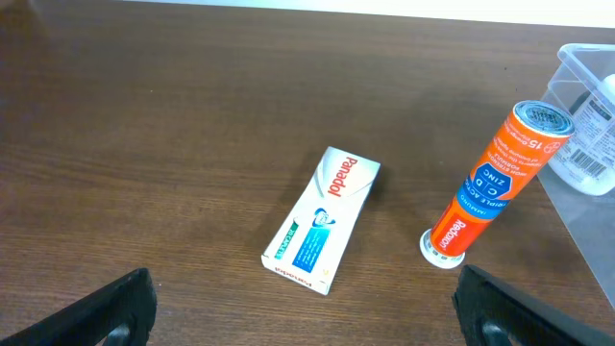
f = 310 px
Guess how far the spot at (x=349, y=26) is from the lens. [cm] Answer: 52.2 cm
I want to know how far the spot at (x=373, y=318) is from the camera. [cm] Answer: 21.5 cm
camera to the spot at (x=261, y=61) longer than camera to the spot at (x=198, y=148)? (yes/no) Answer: yes
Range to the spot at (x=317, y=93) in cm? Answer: 39.1 cm
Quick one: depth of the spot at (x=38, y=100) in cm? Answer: 36.6 cm
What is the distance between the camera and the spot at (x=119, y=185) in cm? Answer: 28.6 cm
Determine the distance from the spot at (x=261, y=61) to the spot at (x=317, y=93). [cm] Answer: 10.9 cm
